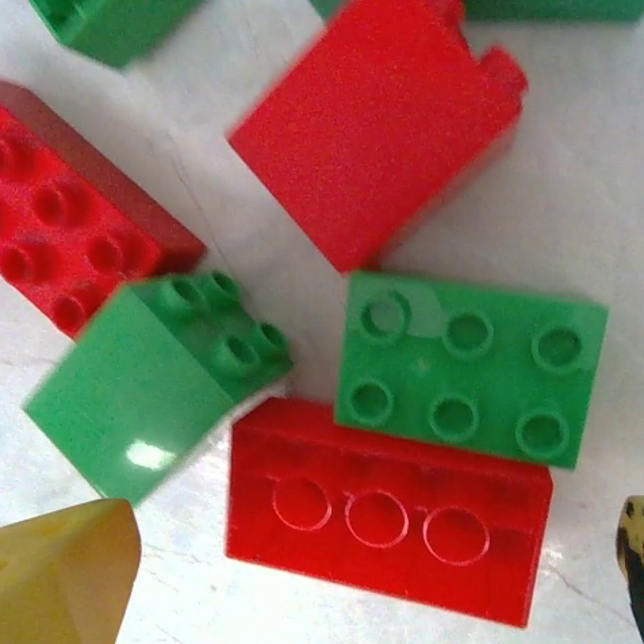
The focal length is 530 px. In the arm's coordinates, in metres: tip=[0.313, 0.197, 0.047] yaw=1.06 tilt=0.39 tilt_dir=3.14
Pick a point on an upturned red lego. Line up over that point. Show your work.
Upturned red lego: pixel (388, 508)
Spot straight below the gripper: (389, 495)
Offset right in the picture ≈ 0.000 m
Offset up in the picture ≈ -0.004 m
Picture right, in the arm's axes = (cos(yaw), sin(yaw)) = (cos(1.06), sin(1.06)) = (0.489, 0.872)
Picture up, in the arm's axes = (-sin(yaw), cos(yaw)) = (-0.872, 0.489)
Move = offset right · picture right + offset up · picture up = 0.000 · (0.489, 0.872) + (-0.004) · (-0.872, 0.489) = (0.003, -0.002) m
New position = tip + move = (0.313, 0.197) + (0.003, -0.002) = (0.316, 0.195) m
Length of the move = √(0.003² + (-0.002)²) = 0.004 m
Already lined up (within 0.02 m)? 0.004 < 0.02, so yes
